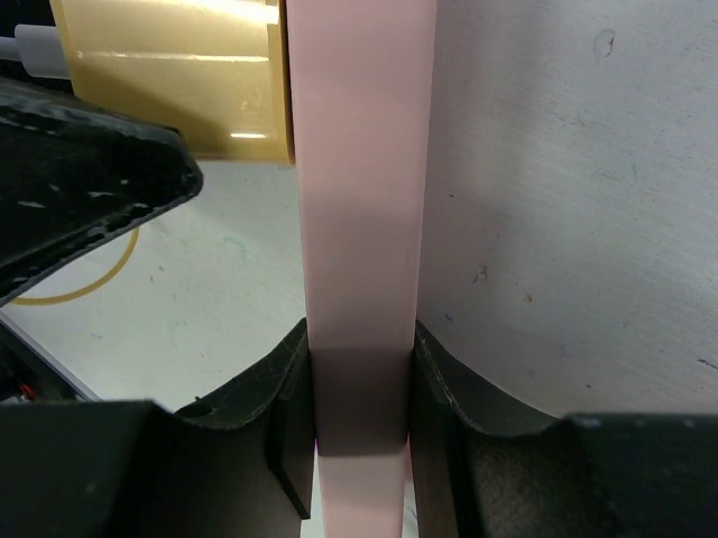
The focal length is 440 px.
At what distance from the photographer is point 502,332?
13.3 centimetres

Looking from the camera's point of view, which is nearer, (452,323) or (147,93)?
(147,93)

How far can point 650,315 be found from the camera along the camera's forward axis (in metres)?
0.108

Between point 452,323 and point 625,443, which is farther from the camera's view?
point 452,323

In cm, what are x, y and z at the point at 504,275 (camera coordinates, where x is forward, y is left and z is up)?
(12.5, -3.9, 0.0)

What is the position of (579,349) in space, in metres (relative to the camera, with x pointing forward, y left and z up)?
(0.122, -0.059, -0.020)

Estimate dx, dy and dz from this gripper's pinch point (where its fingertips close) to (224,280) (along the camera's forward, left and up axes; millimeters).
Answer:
(50, 63, 16)

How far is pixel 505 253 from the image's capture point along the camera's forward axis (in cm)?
12.2

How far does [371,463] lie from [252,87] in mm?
101

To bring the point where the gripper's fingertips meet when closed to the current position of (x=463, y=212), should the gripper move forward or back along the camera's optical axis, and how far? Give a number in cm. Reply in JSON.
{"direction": "back", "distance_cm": 2.6}

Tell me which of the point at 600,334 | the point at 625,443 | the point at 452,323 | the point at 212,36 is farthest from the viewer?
the point at 452,323

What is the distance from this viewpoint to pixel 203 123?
0.302 feet

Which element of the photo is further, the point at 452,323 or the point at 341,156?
the point at 452,323

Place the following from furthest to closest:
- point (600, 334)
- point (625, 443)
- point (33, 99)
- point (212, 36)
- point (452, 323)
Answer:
point (452, 323)
point (600, 334)
point (212, 36)
point (33, 99)
point (625, 443)

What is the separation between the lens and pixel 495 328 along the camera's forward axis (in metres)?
0.134

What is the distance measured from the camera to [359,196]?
9.4 centimetres

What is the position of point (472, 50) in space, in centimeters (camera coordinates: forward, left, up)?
(10.5, -2.5, 5.4)

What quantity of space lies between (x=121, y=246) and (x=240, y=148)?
0.179m

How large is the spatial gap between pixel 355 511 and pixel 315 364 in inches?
2.36

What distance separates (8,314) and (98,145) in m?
0.452

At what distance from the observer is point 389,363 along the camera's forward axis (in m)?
0.101

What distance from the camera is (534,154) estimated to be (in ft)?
0.352

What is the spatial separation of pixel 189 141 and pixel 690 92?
103 millimetres

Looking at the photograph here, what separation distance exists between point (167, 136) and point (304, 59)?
29 mm

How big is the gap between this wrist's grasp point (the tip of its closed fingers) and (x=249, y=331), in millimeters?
78

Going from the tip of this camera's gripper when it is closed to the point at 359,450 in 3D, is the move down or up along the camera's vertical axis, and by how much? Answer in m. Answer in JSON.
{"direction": "down", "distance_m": 0.031}

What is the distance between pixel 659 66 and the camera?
3.45 inches
